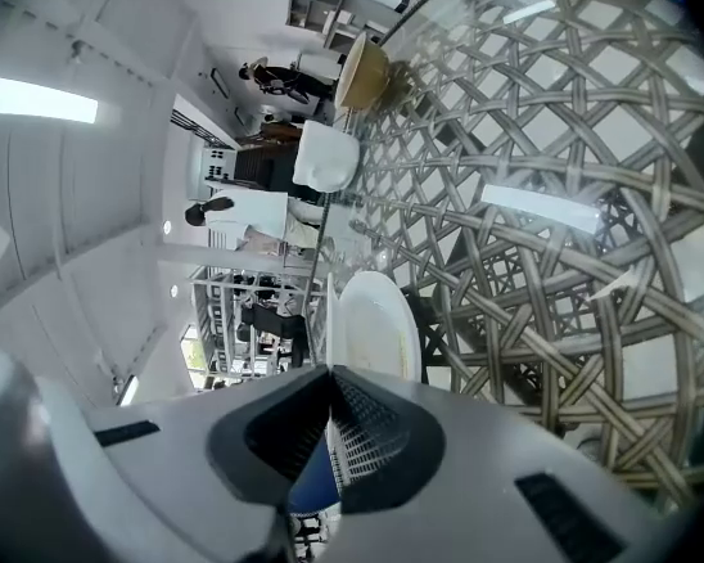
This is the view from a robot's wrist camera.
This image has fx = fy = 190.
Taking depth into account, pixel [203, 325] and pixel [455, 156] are 11.5 ft apart.
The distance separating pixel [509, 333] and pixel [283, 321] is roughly 7.2 ft.
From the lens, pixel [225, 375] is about 10.0 ft away.
